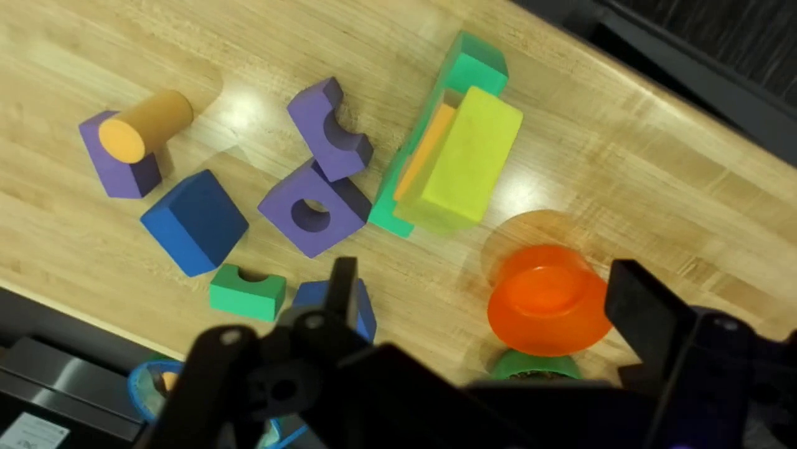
The orange cylinder, length end to end (mm)?
I'd say 83 mm.
Tell me the distance between the orange cylinder at (149, 124) and the smaller green arch at (249, 298). Measure in mm.
Approximately 214 mm.
Which one is more in the foreground, the orange arch at (425, 152) or the orange cylinder?
Closer: the orange arch
Can I get the width of the orange cylinder (mm)?
I'd put it at 38 mm.
